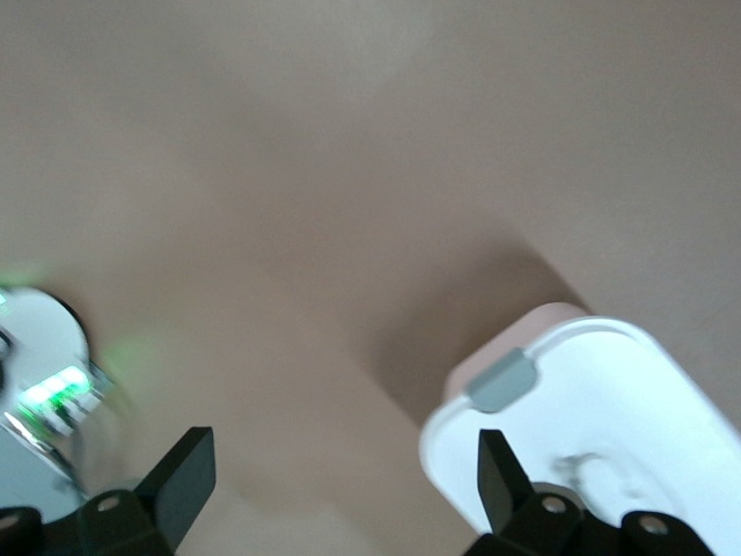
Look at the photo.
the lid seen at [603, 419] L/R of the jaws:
right
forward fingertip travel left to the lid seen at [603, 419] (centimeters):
22.1
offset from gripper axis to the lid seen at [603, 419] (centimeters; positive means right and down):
21.1, 7.7
